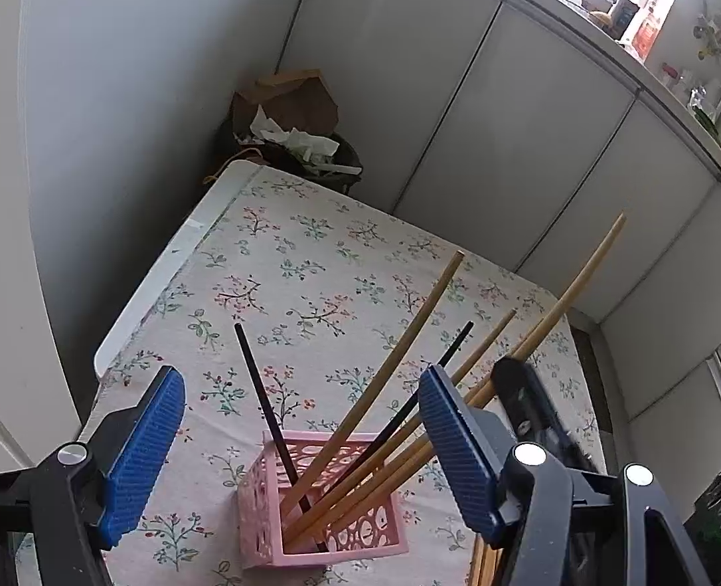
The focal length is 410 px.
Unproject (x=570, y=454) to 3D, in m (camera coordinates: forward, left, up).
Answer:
(0.161, -0.098, -0.074)

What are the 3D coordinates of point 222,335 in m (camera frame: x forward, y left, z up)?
(0.348, 0.122, -0.038)

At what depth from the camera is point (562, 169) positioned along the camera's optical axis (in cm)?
90.0

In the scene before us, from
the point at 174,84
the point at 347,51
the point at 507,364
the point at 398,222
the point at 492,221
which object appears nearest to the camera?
the point at 507,364

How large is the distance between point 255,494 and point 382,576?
143mm

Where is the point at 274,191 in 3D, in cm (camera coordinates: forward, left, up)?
(52.3, 11.2, 13.5)

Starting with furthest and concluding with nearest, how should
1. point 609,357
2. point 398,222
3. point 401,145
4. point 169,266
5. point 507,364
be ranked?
point 609,357, point 401,145, point 398,222, point 169,266, point 507,364

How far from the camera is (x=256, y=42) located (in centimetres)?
62.9

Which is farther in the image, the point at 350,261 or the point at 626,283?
the point at 626,283

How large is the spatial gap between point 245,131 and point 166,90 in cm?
27.9

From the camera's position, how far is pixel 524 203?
3.206 ft

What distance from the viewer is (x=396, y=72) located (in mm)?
810

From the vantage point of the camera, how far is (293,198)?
1.735ft

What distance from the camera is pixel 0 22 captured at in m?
0.060

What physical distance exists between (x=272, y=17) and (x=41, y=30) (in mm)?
568

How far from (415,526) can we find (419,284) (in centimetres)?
30.0

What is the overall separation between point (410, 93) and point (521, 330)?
0.582 m

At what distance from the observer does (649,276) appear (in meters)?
1.037

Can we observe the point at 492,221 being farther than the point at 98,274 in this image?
Yes

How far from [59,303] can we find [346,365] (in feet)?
1.063

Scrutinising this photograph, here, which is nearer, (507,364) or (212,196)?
(507,364)

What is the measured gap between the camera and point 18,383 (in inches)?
5.65

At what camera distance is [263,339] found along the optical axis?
0.368 m
